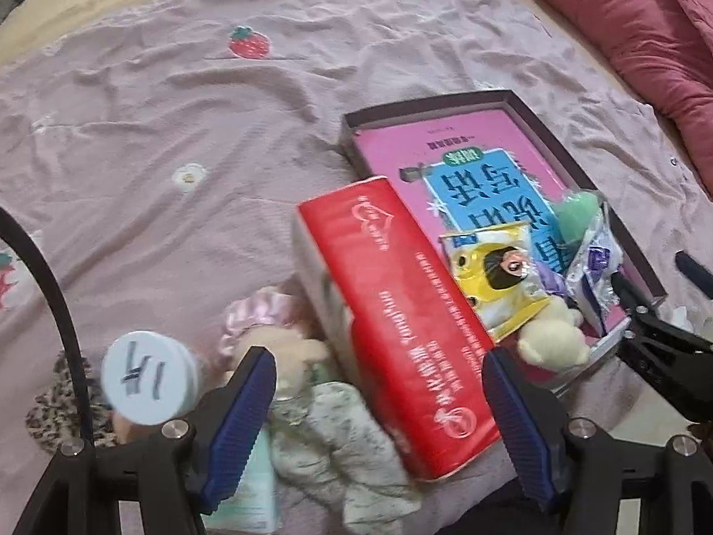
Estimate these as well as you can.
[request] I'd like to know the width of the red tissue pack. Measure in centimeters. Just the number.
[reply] 8.0
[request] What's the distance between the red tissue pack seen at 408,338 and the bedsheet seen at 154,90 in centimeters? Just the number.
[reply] 41.6
